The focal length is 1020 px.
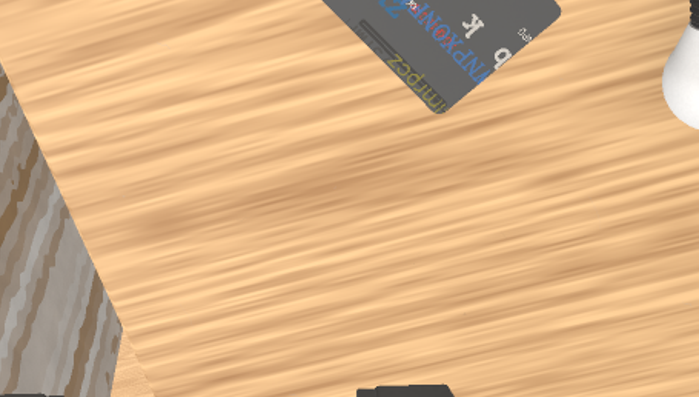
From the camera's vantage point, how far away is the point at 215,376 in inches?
16.24

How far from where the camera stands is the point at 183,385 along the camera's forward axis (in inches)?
16.29

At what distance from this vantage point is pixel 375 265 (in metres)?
0.391

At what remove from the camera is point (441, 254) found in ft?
1.282

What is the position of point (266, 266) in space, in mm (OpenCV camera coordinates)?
(-32, 26, 388)

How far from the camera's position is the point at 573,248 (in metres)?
0.394

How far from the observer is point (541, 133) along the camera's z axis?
368mm

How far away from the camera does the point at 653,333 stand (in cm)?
41.7

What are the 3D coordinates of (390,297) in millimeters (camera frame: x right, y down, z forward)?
(16, 38, 399)

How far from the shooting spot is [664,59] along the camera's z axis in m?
0.357

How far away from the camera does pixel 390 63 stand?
34.9 cm

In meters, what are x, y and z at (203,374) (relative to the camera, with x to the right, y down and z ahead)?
(-0.059, 0.072, 0.412)
